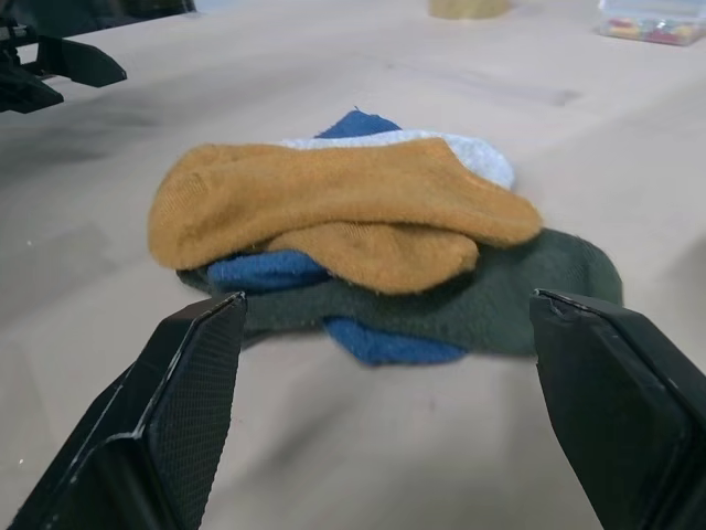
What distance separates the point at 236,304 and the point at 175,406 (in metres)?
0.035

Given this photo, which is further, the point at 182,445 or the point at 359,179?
the point at 359,179

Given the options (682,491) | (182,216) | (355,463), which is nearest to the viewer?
(682,491)

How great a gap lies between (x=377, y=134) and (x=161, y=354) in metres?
0.217

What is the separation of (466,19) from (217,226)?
52.5 centimetres

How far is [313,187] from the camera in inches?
7.66

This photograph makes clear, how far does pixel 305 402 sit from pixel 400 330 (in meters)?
0.041

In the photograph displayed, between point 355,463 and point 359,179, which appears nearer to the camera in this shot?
point 355,463

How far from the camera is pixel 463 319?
155 mm

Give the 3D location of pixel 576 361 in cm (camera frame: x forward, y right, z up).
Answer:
(7.8, 4.1, -1.8)

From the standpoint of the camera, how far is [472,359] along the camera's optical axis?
0.502ft

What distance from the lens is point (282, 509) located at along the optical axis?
12.0cm

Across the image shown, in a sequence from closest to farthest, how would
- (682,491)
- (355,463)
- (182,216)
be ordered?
(682,491), (355,463), (182,216)

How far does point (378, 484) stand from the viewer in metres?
0.124

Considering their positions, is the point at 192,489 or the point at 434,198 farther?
the point at 434,198

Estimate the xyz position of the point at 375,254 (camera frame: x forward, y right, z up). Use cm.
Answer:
(15.2, 1.0, 0.4)

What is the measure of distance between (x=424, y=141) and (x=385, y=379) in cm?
13.0

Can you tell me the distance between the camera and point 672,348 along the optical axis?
0.067m

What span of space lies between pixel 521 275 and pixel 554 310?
0.081 meters

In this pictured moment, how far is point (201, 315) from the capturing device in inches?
3.13

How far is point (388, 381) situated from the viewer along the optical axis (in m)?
0.150

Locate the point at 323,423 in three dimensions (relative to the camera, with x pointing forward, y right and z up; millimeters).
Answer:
(141, -8, -51)

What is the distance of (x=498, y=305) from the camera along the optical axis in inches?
6.25
